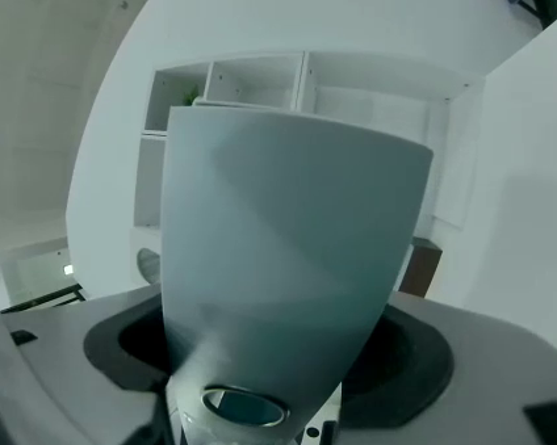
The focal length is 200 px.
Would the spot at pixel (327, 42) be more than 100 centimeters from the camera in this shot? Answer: no
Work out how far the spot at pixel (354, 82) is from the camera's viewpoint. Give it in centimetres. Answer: roughly 56.3 centimeters
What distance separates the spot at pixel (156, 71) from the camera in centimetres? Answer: roughly 56.1 centimeters
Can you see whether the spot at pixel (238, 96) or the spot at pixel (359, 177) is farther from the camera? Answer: the spot at pixel (238, 96)
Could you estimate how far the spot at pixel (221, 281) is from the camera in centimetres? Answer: roughly 6.6 centimeters
